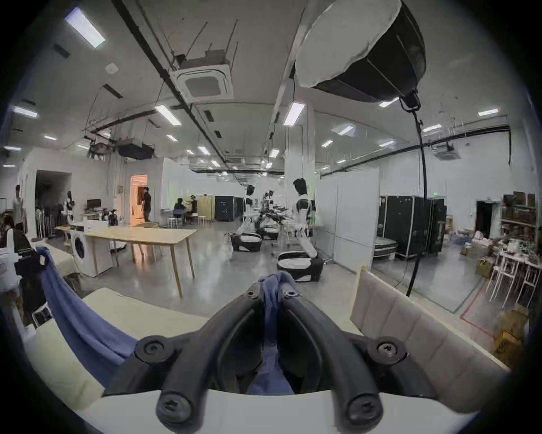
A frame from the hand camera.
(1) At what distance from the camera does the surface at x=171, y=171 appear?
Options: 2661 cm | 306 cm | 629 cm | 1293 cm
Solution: 629 cm
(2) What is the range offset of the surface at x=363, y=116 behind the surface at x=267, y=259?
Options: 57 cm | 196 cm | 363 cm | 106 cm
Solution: 196 cm
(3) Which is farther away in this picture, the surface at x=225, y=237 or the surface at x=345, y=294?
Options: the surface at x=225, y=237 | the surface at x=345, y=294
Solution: the surface at x=225, y=237
